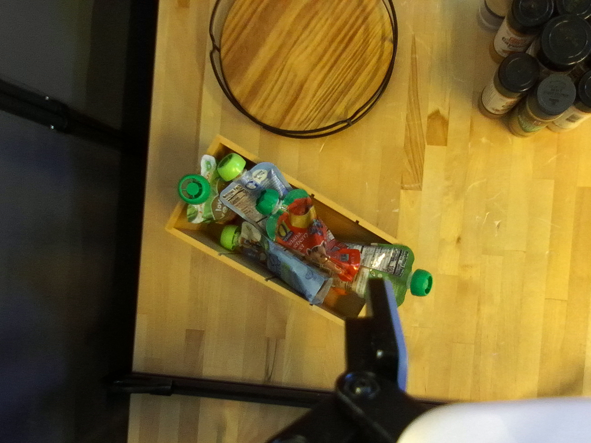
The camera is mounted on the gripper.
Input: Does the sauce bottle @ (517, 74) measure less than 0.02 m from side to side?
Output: no
